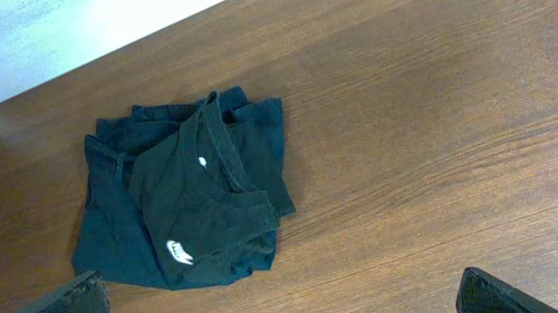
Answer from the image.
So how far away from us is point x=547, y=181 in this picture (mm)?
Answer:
around 427 mm
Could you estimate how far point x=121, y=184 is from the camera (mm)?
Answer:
around 492 mm
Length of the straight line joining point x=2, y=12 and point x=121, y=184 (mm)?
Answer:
around 303 mm
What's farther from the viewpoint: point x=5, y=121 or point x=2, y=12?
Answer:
point x=5, y=121
